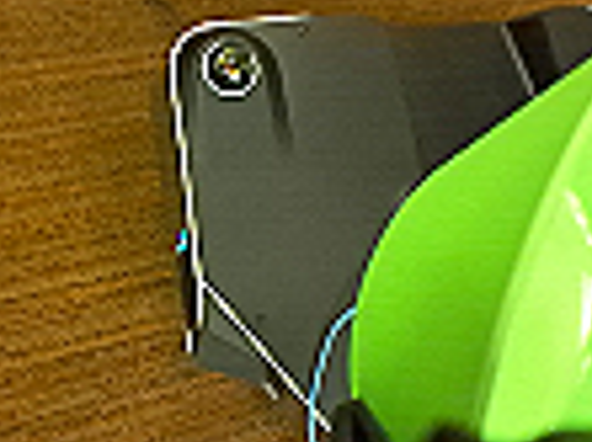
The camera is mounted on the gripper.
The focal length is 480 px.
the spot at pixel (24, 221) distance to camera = 67 cm
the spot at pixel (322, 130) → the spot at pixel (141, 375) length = 45 cm
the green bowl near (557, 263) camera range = 17 cm
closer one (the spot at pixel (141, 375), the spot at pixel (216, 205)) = the spot at pixel (216, 205)
